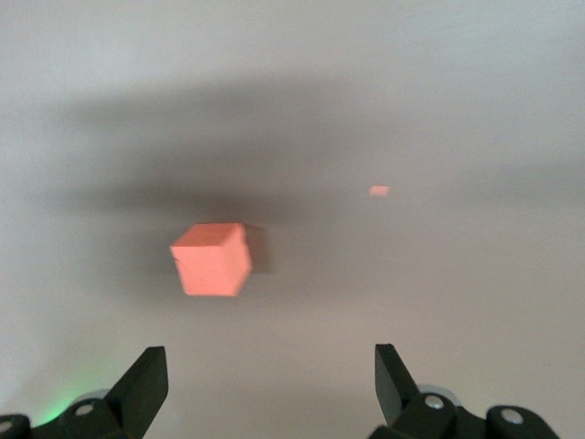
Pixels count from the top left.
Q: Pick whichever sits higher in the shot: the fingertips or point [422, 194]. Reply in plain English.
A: Point [422, 194] is higher in the shot.
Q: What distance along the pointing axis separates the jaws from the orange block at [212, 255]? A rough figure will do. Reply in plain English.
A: Along where the gripper points, the separation between its tips and the orange block at [212, 255] is 20 centimetres.
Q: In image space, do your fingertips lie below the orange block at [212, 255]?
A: Yes.
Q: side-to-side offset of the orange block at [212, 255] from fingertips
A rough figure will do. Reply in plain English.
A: The left/right displacement of the orange block at [212, 255] relative to the tool tip is 7 centimetres left.
